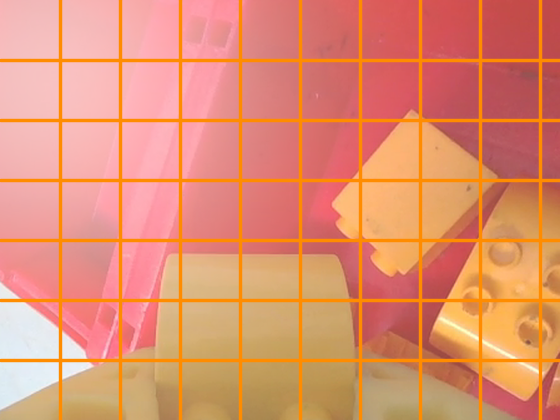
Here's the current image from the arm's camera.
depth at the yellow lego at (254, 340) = 7.4 centimeters
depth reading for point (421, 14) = 14.0 centimeters
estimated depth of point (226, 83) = 13.0 centimeters
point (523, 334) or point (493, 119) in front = point (523, 334)
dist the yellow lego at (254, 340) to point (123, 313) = 8.1 centimeters
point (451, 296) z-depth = 15.1 centimeters
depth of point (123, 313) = 14.2 centimeters
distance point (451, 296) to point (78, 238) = 19.1 centimeters
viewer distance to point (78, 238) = 25.5 centimeters
